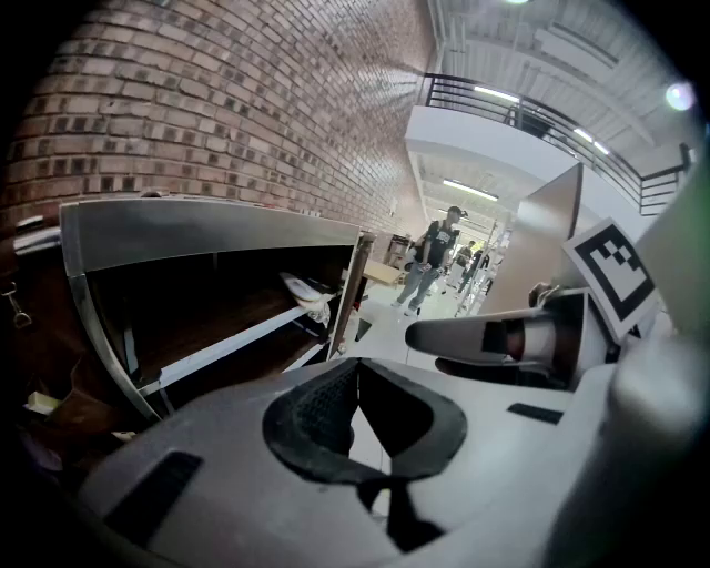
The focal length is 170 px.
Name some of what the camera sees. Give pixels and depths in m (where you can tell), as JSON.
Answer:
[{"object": "brick wall", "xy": [255, 122]}, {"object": "slipper", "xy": [302, 291], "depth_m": 0.583}, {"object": "metal shelf", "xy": [211, 227], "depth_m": 0.190}]

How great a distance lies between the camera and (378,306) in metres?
2.58

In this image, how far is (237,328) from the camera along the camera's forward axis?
1.206ft

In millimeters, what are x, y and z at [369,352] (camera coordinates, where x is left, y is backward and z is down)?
(-135, -1559, 682)

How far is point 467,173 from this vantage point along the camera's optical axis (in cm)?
266.0

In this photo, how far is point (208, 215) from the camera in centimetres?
17.9

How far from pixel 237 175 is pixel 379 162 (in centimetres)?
155.5

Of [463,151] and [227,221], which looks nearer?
[227,221]

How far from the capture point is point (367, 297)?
271.5cm

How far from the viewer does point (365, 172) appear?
1440 mm

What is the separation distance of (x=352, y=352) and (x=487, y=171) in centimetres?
298.8

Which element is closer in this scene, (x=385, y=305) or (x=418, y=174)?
(x=385, y=305)

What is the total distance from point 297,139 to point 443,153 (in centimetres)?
224.8

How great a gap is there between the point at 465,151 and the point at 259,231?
104.33 inches

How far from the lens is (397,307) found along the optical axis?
273.4 cm

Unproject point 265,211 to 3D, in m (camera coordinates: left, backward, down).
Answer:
(0.162, -0.266, -0.128)

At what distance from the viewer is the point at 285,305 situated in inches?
20.83
